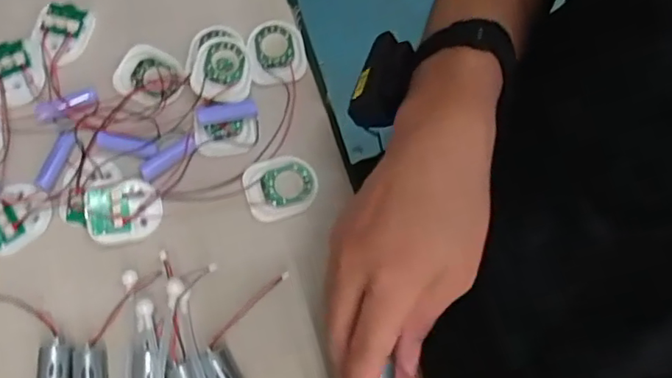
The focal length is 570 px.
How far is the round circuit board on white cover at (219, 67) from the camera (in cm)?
46.6
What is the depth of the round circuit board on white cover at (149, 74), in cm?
47.1
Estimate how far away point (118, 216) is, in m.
0.43
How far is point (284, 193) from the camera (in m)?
0.44
